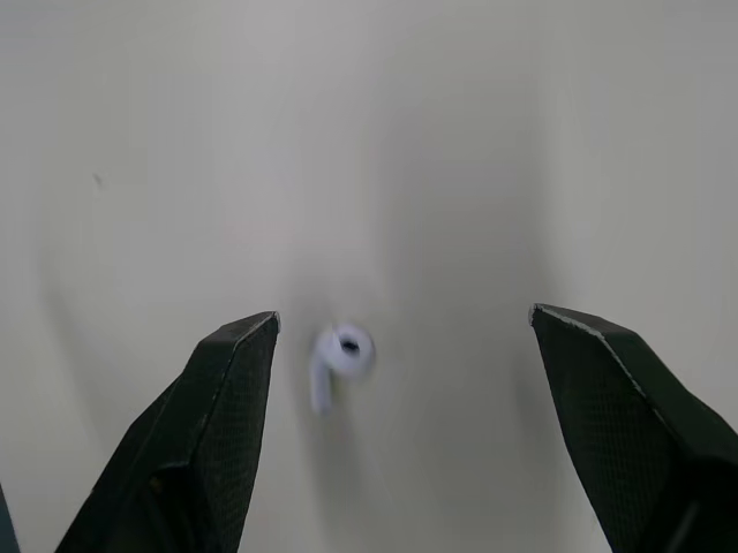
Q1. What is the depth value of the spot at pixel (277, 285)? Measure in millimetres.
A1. About 135 millimetres.

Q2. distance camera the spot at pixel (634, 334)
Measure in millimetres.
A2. About 75 millimetres.

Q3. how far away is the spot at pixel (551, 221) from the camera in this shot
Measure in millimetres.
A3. About 134 millimetres.

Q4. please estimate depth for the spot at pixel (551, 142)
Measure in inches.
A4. About 5.1 inches.

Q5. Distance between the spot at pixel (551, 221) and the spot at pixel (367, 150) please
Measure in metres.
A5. About 0.059 metres.

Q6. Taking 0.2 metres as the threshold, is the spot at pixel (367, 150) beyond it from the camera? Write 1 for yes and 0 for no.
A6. 0

